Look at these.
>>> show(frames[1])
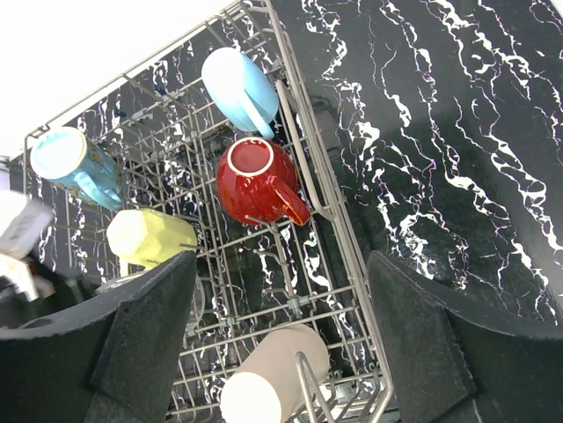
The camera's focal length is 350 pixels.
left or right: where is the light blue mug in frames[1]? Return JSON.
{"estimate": "left"}
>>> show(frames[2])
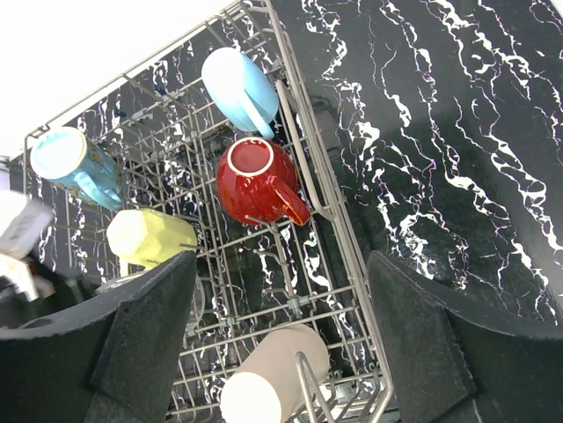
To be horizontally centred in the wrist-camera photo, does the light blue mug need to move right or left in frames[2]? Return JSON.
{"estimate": "right"}
